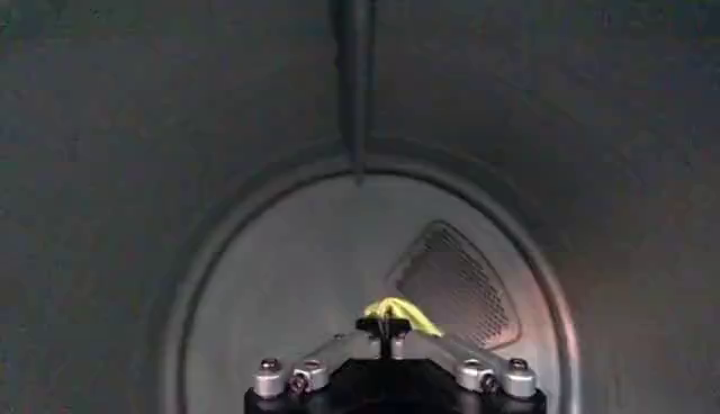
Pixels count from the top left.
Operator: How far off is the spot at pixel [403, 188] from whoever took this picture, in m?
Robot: around 0.62 m
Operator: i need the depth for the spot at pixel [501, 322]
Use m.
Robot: around 0.61 m
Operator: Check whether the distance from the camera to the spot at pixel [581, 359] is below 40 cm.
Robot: no
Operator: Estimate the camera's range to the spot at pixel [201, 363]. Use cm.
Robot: around 60 cm
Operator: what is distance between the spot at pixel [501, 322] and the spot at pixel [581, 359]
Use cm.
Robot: around 12 cm
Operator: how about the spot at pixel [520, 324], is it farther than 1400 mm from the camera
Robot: no
